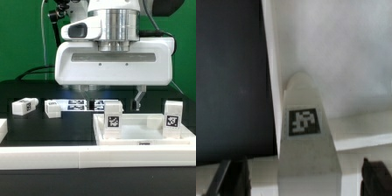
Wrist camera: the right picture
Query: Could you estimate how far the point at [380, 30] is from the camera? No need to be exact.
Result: Roughly 138 millimeters
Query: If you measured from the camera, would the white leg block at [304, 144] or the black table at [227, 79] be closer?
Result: The white leg block
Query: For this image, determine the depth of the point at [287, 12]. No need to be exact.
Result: Roughly 133 millimeters
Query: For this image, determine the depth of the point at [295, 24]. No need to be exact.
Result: Roughly 136 millimeters
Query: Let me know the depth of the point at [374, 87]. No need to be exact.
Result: Roughly 152 millimeters
